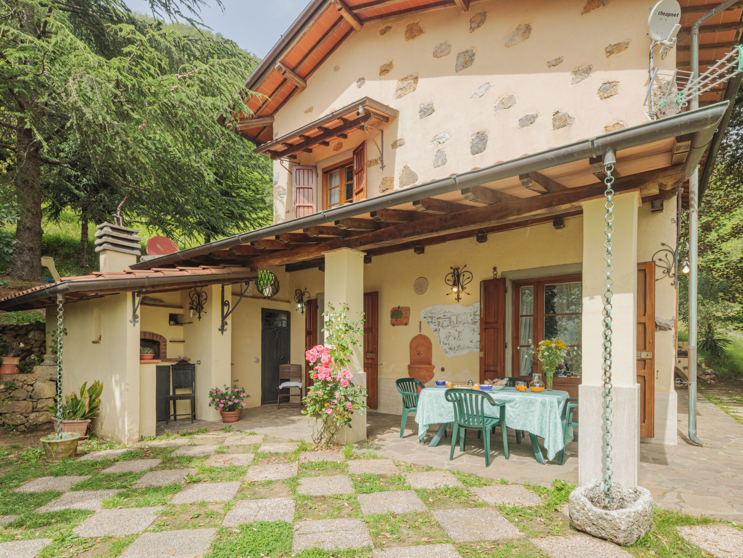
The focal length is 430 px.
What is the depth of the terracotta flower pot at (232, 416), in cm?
658.2
